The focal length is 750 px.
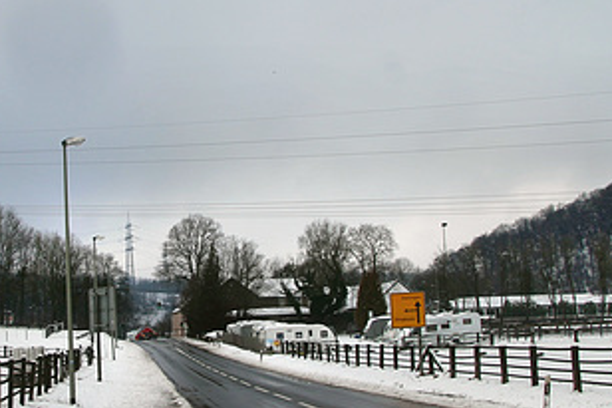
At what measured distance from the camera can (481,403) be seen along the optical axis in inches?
844

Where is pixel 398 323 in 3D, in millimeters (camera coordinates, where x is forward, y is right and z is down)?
(32657, 3841, 5153)

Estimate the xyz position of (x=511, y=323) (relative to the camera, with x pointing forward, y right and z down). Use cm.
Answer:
(8156, 2119, 1263)

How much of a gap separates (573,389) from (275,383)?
47.5ft

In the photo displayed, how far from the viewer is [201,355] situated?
2547 inches

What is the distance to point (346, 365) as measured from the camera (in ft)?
135

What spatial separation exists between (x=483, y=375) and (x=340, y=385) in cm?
622

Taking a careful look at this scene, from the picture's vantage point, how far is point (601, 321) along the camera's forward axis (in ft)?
240

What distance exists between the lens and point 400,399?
78.8ft

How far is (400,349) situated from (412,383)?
22811 millimetres

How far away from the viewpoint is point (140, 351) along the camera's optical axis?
71182 millimetres

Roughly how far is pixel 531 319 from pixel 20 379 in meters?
71.5

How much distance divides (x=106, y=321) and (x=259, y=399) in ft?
34.5

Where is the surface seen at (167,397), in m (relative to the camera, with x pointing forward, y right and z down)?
(25.41, -4.82, 6.73)

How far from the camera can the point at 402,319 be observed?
32745mm

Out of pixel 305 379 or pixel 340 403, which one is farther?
pixel 305 379

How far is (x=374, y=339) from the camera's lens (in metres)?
62.7

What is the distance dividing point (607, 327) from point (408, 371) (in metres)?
43.1
